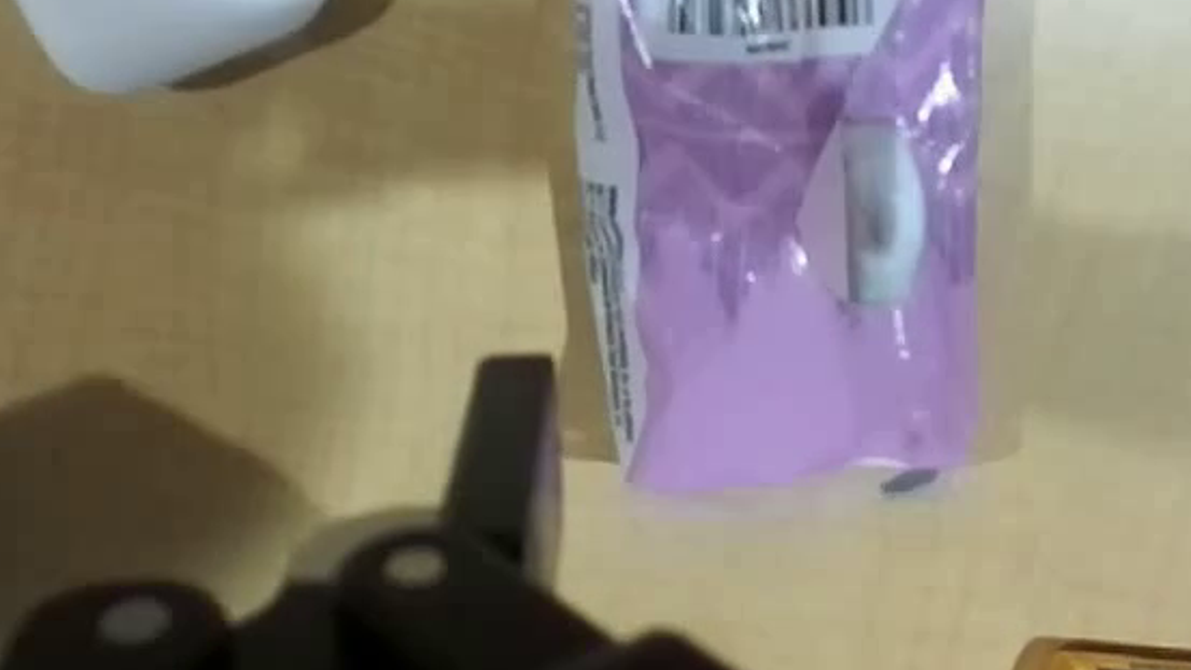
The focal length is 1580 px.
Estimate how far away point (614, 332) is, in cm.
26.0
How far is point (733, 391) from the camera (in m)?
0.259
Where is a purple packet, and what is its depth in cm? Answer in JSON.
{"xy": [795, 173], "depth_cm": 25.0}
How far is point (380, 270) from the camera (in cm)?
27.0
